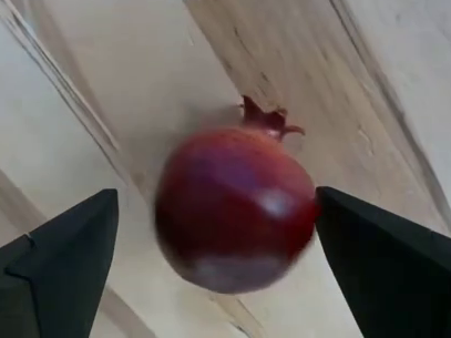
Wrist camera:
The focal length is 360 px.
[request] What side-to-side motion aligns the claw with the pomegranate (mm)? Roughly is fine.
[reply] For the fingers to line up with the pomegranate, the hand should shift 2 mm right.
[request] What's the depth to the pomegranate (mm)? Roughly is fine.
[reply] From where the picture was taken, the pomegranate is about 90 mm away.
